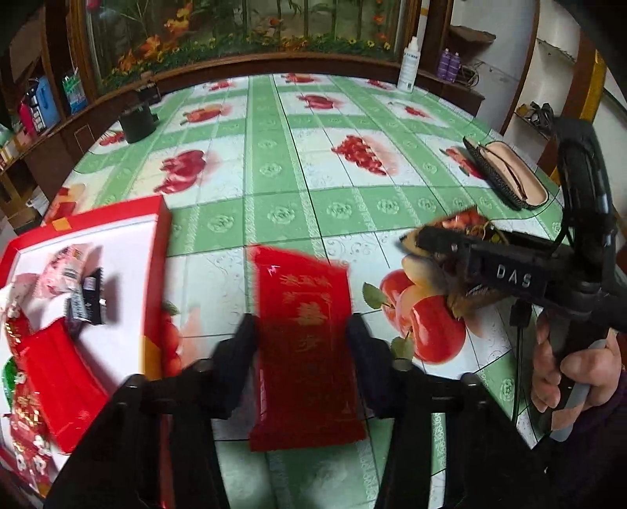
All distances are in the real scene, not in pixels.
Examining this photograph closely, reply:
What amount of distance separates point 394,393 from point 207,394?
0.063 metres

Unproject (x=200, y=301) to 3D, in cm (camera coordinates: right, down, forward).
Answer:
(-7.0, 3.1, 15.5)

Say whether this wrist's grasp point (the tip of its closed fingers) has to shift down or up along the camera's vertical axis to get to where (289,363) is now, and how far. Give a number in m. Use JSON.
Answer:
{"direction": "down", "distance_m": 0.020}

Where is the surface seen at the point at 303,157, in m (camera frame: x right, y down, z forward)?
(0.002, -0.112, 0.257)

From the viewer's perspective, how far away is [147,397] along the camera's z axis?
62 millimetres

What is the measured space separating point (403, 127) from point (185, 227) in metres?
0.361

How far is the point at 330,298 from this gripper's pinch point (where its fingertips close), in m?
0.021

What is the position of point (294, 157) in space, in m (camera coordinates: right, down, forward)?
(-0.009, -0.111, 0.256)

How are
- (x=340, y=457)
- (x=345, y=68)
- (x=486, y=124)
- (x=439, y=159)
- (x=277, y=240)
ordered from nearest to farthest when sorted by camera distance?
(x=340, y=457) < (x=277, y=240) < (x=439, y=159) < (x=345, y=68) < (x=486, y=124)

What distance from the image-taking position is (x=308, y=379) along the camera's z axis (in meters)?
0.112

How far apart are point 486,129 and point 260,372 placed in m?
0.548

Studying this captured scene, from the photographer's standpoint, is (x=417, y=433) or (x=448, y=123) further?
(x=448, y=123)

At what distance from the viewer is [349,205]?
21.5 centimetres

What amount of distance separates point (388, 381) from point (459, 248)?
103mm

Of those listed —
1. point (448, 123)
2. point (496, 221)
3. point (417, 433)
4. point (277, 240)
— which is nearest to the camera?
point (417, 433)

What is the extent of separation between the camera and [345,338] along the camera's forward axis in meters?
0.125

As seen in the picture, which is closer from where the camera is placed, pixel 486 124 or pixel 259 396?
pixel 259 396

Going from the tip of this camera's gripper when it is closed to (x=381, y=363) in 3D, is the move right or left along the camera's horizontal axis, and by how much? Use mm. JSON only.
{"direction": "right", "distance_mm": 30}

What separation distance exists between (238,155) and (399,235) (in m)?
0.199

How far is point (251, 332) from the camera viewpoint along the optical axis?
0.350ft

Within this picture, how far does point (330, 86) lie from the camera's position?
451 mm

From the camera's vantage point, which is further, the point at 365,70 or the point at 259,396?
the point at 365,70

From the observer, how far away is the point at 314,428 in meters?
0.099

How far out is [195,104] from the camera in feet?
1.261

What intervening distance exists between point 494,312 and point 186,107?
1.872 ft

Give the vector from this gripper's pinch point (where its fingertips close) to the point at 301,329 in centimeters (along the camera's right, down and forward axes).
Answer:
(0.0, 0.4, -0.6)

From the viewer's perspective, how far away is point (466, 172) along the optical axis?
0.273m
